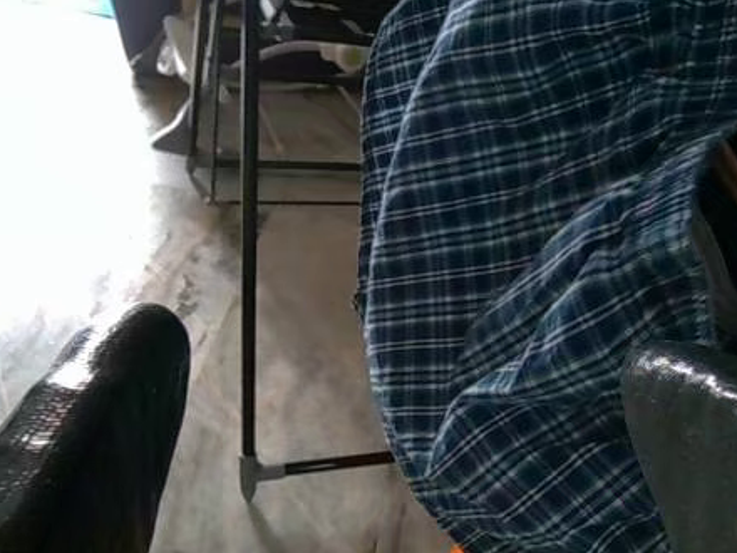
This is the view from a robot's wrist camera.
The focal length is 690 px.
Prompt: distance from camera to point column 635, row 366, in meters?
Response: 0.100 m.

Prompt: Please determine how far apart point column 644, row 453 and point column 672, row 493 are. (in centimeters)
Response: 0.9 cm.

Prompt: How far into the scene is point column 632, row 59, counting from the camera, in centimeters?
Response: 28.6 cm.

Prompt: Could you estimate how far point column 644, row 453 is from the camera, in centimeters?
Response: 9.5 cm.

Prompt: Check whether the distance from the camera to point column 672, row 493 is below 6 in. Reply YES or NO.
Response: YES.

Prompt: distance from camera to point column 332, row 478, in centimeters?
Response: 90.8 cm.

